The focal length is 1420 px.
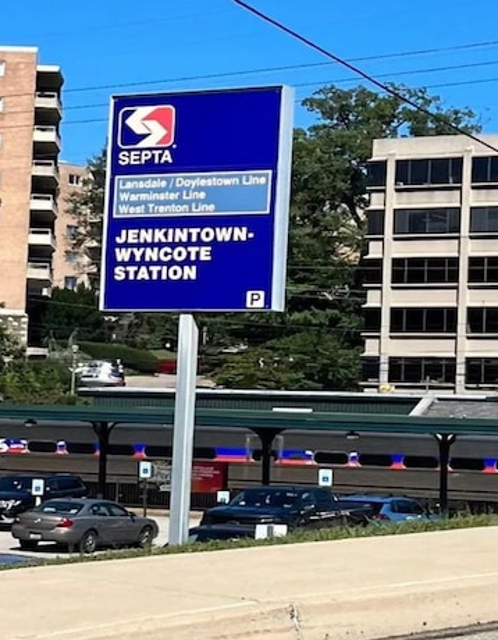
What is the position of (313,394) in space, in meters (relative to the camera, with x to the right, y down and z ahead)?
(3.48, 4.02, 76.87)

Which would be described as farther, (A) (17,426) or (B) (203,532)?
(A) (17,426)

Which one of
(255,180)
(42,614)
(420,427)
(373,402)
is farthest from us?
(373,402)

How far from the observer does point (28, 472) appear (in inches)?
2177

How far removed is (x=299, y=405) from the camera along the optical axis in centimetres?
7665

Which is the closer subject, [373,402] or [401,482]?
[401,482]

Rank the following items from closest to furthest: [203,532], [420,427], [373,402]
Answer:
1. [203,532]
2. [420,427]
3. [373,402]

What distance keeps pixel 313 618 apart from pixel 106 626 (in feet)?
5.63

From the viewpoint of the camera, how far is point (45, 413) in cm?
5326

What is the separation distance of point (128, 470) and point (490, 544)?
3918cm

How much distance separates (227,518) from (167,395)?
47882 millimetres

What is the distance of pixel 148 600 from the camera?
33.5 ft

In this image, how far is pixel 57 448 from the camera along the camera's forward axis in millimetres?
54412

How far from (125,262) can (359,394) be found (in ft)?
196

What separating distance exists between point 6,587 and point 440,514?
33.1 m

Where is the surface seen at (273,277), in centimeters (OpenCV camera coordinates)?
(31, -55, 1835)

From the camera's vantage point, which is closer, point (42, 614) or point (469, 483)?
point (42, 614)

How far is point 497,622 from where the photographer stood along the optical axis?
1112 centimetres

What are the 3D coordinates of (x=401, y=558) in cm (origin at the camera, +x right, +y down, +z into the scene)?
(139, 218, 1307)

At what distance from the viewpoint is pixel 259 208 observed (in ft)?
61.0

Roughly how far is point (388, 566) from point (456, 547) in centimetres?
197

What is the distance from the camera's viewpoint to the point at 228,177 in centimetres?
1877

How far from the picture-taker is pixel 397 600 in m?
10.6
